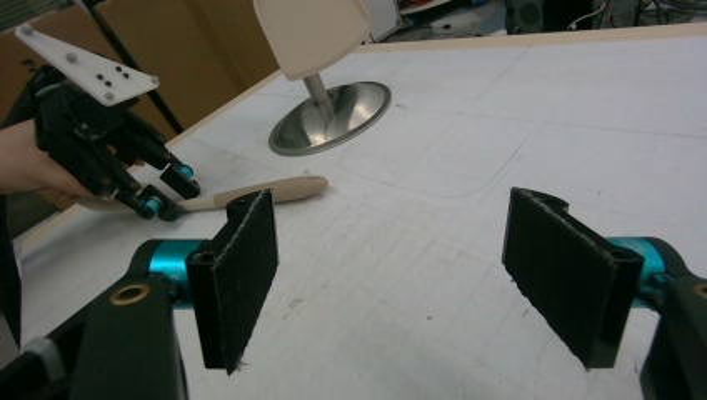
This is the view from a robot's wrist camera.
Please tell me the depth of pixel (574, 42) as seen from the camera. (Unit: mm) ~339 mm
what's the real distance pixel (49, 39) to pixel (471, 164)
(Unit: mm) ~318 mm
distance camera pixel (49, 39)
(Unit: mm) ~261 mm
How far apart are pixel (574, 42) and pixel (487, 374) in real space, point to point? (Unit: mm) ~327 mm
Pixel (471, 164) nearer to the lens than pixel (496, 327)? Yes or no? No
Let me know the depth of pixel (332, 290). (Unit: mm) ~217 mm
